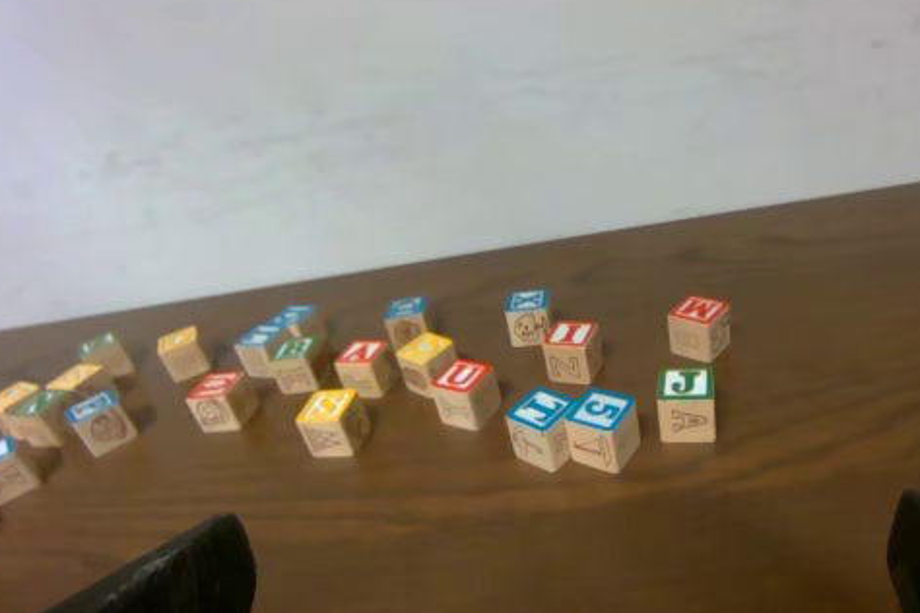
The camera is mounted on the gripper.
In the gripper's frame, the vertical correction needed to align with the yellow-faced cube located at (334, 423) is 0.134 m down.
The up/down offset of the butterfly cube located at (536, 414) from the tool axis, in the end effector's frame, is 0.112 m down.
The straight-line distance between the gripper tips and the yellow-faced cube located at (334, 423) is 0.309 m.
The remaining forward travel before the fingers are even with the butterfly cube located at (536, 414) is 0.223 m.
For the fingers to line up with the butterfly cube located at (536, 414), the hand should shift 0.011 m to the left.
